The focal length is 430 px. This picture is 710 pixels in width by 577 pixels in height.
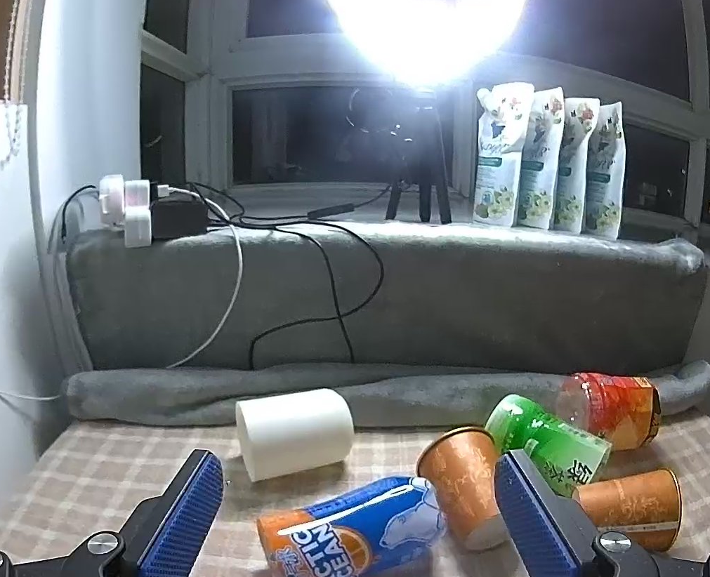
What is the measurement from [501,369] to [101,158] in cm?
65.1

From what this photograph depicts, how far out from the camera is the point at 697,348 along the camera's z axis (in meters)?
0.481

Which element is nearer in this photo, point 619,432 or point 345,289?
point 619,432

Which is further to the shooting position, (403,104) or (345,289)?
(403,104)

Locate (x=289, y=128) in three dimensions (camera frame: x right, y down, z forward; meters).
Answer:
(-0.184, -0.460, 1.166)

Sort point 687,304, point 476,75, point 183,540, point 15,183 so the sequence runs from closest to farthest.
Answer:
1. point 183,540
2. point 15,183
3. point 687,304
4. point 476,75

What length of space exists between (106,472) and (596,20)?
161.4 cm

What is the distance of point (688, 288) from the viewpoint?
1.485 ft

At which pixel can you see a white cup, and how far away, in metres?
[295, 433], 0.346 metres

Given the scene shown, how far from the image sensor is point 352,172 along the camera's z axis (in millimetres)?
1208

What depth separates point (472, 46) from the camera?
18.68 inches

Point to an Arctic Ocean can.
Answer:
(354, 538)

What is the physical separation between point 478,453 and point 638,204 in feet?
4.310

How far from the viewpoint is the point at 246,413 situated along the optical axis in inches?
13.39

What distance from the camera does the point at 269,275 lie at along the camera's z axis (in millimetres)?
449

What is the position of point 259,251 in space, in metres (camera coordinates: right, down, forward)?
(-0.100, -0.040, 0.445)

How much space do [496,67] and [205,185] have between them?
0.881 meters

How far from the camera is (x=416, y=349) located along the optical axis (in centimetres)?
47.4

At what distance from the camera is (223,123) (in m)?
1.108
